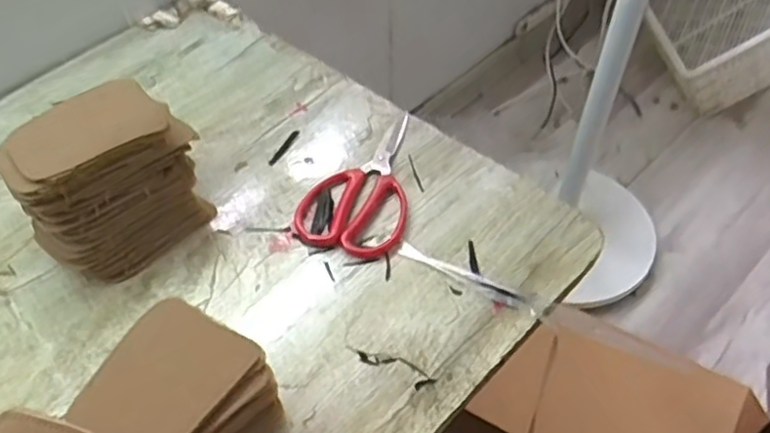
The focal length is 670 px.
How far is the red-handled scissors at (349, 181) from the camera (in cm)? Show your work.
Edge pixels: (291, 226), (406, 134)
Physical size parallel to the image plane: about 13.8 cm
Size in the image = sqrt((406 - 291)^2 + (226 - 134)^2) = 147 px
Distance = focal length * physical size / size in the image = 670 * 13.8 / 147 = 62.9 cm
